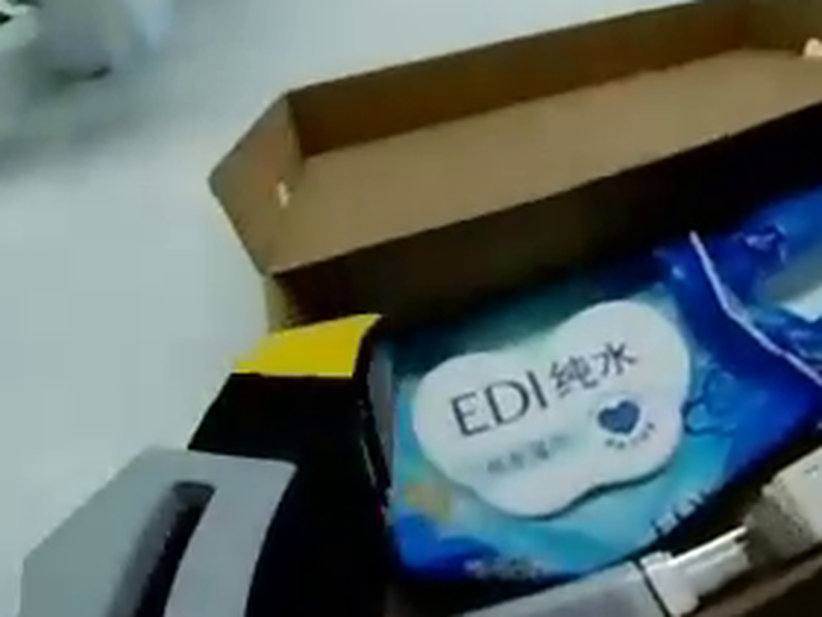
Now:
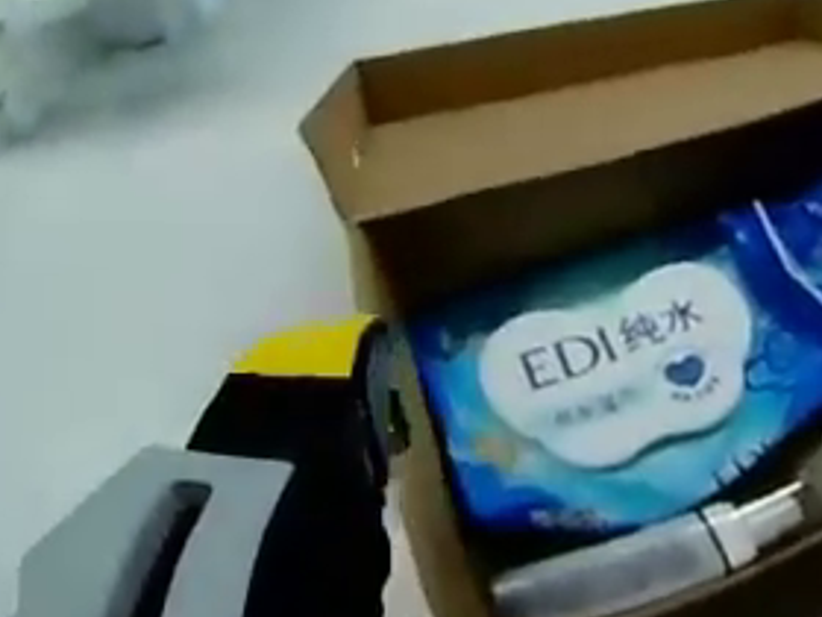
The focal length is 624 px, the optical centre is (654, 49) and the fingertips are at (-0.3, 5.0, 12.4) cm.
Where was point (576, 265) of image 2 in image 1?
[506, 306]
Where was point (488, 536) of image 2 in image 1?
[423, 586]
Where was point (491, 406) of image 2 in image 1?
[423, 452]
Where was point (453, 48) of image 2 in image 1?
[386, 73]
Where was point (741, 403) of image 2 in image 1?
[679, 450]
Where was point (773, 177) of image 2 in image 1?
[714, 205]
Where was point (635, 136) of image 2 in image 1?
[572, 165]
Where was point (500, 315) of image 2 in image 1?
[431, 358]
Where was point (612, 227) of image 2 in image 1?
[543, 264]
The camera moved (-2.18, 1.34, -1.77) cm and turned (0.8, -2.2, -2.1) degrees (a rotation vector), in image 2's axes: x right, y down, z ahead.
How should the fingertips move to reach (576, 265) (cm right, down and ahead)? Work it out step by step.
Same point in image 1: (506, 306)
Lens distortion: too large to triangulate
Depth by eye ≈ 25.2 cm
Right of the camera ≈ -3.3 cm
Down from the camera ≈ 9.2 cm
Offset = (right, down, depth) - fingertips = (-3.3, 9.2, 25.2) - (-0.3, 5.0, 12.4) = (-3.0, 4.2, 12.8) cm
If I closed now, would that point be between the fingertips? no
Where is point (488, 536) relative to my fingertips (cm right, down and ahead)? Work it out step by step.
Same point in image 1: (423, 586)
Lens distortion: too large to triangulate
Depth by eye ≈ 15.5 cm
Right of the camera ≈ -5.5 cm
Down from the camera ≈ 16.2 cm
Offset = (right, down, depth) - fingertips = (-5.5, 16.2, 15.5) - (-0.3, 5.0, 12.4) = (-5.2, 11.2, 3.1) cm
If I closed now, would that point be between the fingertips? no
